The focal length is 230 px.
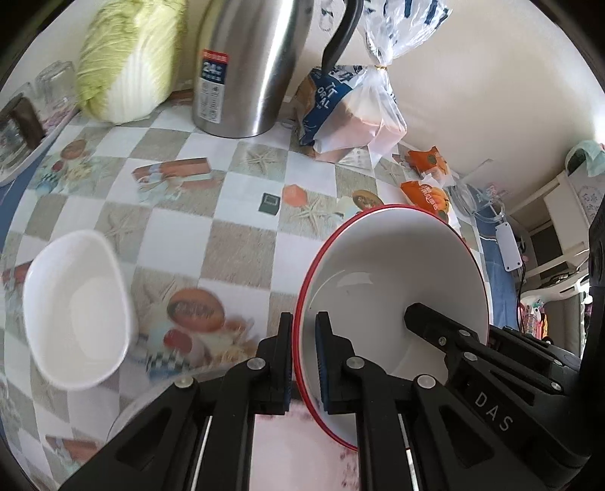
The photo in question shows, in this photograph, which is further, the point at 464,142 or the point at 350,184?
the point at 464,142

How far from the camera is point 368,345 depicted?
0.474 feet

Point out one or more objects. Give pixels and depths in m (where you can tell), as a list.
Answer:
- small white bowl [76,309]
- red-rimmed white bowl [393,286]: 0.148 m
- cabbage [128,60]
- steel kettle [249,68]: 0.176 m
- checked tablecloth [242,257]: 0.216 m

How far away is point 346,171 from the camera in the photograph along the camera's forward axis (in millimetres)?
303

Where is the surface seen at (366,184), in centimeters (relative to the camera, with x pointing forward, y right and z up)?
(30.8, 9.3, 10.7)

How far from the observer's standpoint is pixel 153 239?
0.191 m

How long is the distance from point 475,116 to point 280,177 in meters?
0.416

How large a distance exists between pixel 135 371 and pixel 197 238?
0.463 ft

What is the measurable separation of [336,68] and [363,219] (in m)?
0.232

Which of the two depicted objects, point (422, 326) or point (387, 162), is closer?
point (422, 326)

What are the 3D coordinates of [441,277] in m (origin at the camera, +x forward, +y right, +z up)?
(0.127, 0.088, -0.011)

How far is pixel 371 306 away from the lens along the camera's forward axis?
0.147 meters

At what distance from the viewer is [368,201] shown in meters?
0.296

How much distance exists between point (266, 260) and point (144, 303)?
0.408ft

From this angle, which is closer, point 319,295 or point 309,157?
point 319,295

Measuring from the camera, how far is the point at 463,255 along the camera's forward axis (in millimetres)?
111

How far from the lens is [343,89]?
0.199 metres

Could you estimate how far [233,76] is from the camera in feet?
0.594
